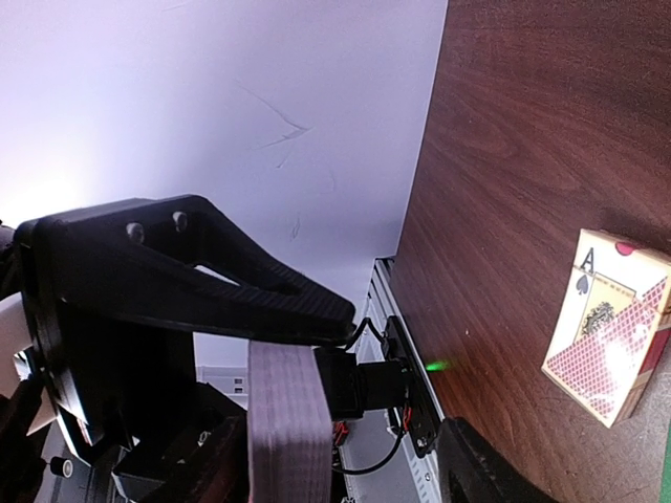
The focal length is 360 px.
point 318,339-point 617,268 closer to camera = point 318,339
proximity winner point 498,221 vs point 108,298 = point 108,298
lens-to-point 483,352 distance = 29.0 cm
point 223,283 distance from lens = 8.2 cm
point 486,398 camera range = 27.7 cm
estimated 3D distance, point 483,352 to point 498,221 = 11.6 cm
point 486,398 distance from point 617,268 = 18.3 cm
